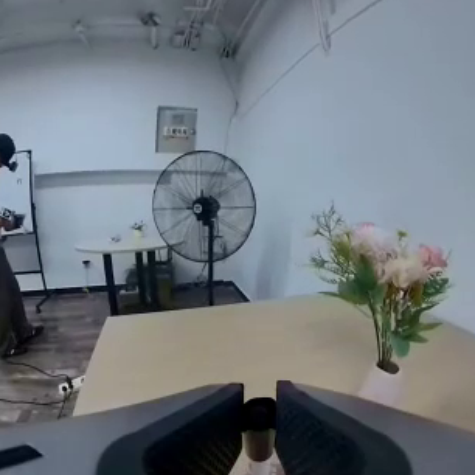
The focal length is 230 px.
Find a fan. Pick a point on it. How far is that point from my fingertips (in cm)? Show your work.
Where the fingertips would meet: pixel (246, 375), depth ≈ 10.7 cm
Fan: pixel (202, 196), depth ≈ 159.1 cm
Ahead = object depth - fingertip depth = 159.1 - 10.7 = 148.4 cm
Right of the fingertips ≈ -40.5 cm
Down from the fingertips ≈ -53.8 cm
Total distance = sqrt(ahead^2 + right^2 + down^2) = sqrt(148.4^2 + (-40.5)^2 + (-53.8)^2) = 163.0 cm
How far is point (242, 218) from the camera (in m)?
1.569
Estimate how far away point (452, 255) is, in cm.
64.3
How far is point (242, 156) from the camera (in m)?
2.351
